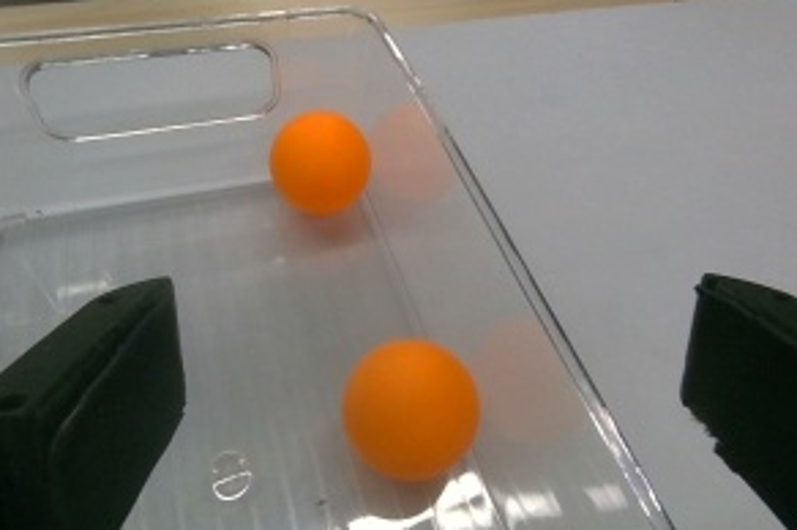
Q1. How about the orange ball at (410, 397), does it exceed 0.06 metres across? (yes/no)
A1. No

